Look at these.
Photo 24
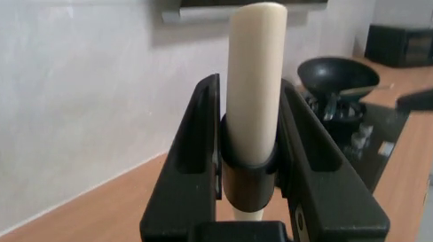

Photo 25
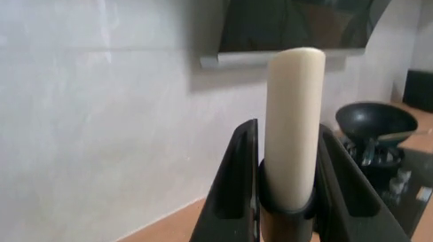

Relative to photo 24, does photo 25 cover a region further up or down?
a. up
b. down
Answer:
a.
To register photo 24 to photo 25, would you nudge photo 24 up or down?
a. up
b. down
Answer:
b.
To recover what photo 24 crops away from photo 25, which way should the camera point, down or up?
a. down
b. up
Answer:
b.
